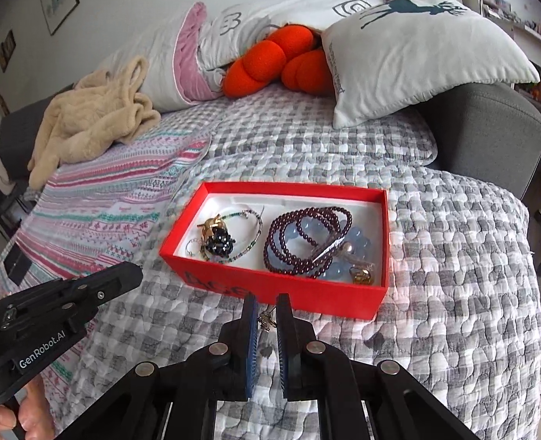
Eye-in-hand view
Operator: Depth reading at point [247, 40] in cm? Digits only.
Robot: 63.8
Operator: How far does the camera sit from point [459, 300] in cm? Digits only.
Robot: 15.5
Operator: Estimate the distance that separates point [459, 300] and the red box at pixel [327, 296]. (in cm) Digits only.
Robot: 13.0
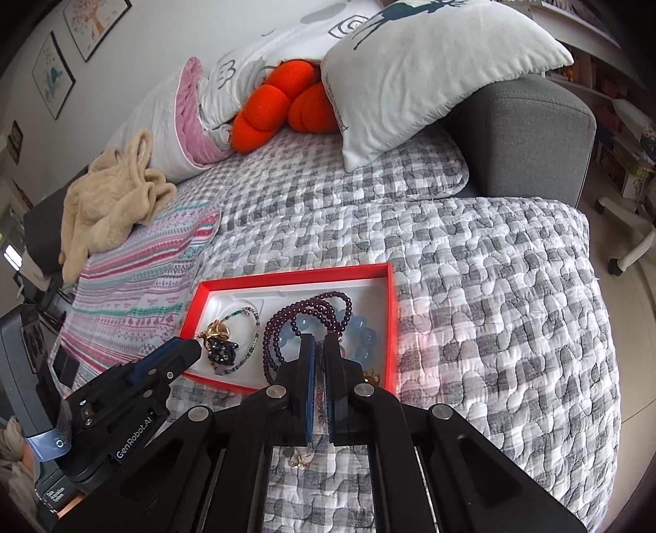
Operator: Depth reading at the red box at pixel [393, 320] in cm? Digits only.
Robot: 14.6
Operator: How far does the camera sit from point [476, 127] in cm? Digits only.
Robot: 23.4
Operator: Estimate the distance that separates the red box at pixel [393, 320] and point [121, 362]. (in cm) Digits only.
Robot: 52.1
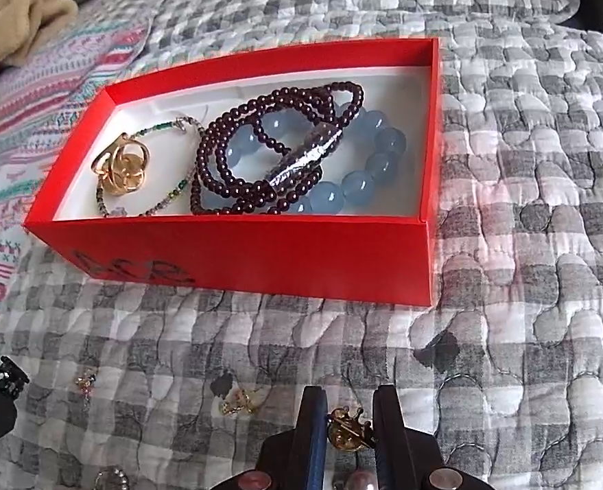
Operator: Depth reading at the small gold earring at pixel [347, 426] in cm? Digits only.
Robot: 13.1
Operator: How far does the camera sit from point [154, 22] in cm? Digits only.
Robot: 42.3
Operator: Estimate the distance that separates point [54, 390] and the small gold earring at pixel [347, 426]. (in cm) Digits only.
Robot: 15.4
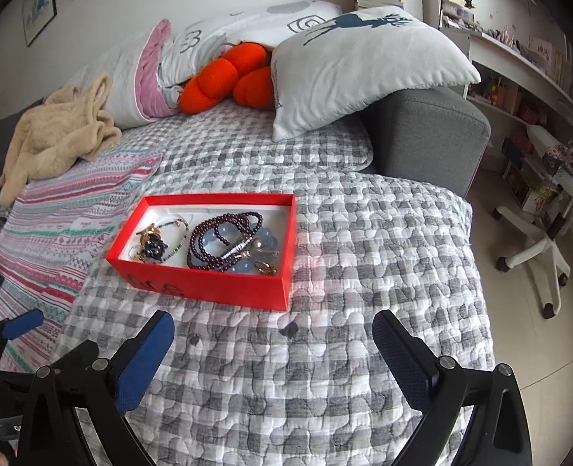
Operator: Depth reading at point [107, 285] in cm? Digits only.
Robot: 22.8
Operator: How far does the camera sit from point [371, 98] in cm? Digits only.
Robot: 32.8
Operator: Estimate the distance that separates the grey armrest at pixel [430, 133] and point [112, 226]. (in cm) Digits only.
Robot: 56.1
